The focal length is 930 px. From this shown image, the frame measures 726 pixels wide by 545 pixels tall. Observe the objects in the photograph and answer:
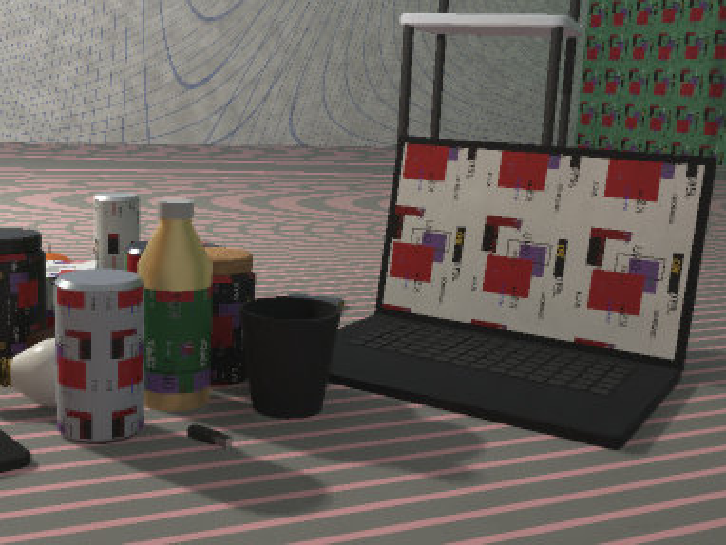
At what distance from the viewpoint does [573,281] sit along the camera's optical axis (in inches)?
38.20

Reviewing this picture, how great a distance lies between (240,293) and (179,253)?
0.091 m

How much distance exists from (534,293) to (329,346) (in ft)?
1.030

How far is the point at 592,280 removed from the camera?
0.961 metres

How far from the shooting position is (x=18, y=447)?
645 mm

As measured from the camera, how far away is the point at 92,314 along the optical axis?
0.656 m

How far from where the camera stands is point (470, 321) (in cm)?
102.2

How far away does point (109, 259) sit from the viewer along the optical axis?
1057mm

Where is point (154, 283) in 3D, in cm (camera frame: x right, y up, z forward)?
(-16.7, -0.9, 73.8)

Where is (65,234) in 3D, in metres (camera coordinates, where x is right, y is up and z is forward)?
(-0.512, 0.065, 1.572)

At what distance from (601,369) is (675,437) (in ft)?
0.469

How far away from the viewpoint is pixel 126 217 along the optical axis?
105.3 cm

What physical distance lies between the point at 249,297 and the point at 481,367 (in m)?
0.232

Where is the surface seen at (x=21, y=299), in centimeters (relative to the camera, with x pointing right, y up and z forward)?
(-31.8, -2.5, 84.8)

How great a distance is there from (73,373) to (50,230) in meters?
1.006

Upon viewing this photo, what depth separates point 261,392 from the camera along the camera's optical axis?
0.755 m

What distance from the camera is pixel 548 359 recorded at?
0.927 m
